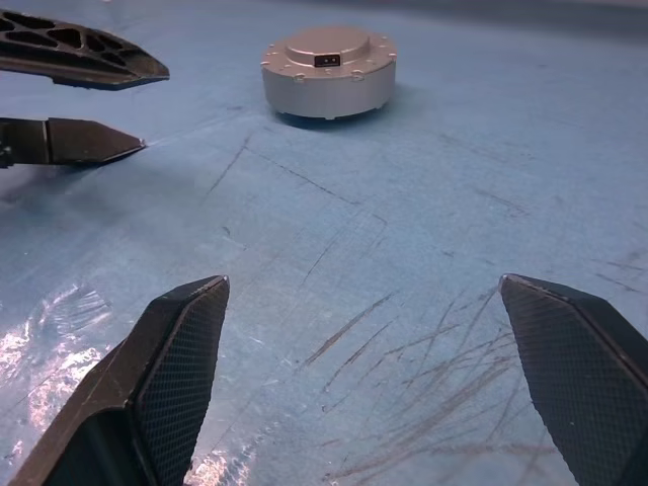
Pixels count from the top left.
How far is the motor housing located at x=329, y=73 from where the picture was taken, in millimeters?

251 mm.

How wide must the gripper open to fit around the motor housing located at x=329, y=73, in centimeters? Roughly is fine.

9 cm.

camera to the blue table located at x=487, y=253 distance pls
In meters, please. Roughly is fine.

0.18 m.

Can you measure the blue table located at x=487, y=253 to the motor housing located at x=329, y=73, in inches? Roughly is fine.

6 in.

